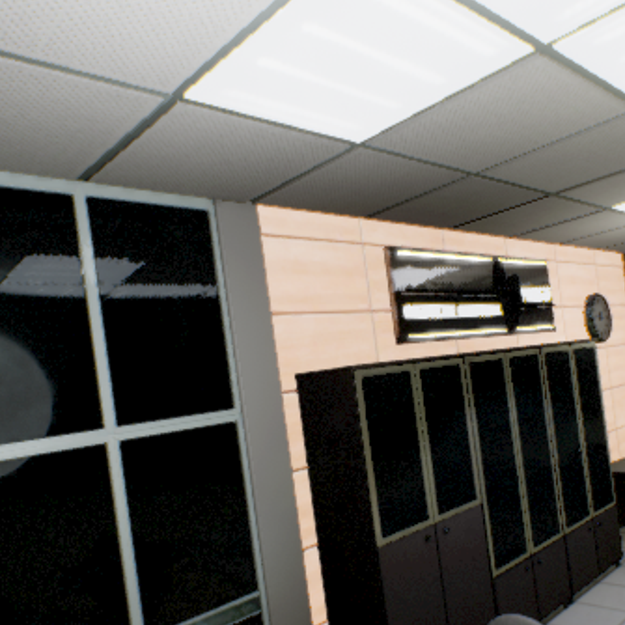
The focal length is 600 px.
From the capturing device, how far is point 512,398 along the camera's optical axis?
4.46 metres

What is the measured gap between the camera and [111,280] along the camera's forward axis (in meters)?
3.23

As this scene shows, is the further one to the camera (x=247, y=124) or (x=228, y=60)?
(x=247, y=124)

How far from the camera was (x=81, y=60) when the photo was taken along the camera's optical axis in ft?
6.97

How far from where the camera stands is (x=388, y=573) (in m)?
3.32

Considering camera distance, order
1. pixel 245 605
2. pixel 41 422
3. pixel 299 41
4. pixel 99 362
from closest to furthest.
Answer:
pixel 299 41 → pixel 41 422 → pixel 99 362 → pixel 245 605

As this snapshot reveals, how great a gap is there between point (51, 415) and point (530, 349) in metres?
3.55

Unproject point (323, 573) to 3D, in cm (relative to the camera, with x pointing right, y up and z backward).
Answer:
(8, -168, -365)

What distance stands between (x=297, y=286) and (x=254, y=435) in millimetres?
1041

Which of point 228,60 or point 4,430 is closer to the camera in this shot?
point 228,60

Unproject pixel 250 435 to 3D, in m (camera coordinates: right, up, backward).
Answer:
(-0.35, -0.75, -3.52)

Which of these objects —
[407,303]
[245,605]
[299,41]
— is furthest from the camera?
[407,303]

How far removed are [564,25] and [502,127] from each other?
869mm

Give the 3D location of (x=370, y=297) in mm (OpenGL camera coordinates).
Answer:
(444, 85, -4424)

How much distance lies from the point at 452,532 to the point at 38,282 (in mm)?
2834

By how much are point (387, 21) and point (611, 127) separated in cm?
176

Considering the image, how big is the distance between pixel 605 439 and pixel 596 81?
12.7 ft

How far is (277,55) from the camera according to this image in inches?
86.7

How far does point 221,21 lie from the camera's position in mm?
1987

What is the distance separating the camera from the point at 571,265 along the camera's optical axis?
262 inches

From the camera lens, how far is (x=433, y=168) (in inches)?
140

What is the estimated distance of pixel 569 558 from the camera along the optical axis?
4.66 m

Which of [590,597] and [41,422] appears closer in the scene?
[41,422]
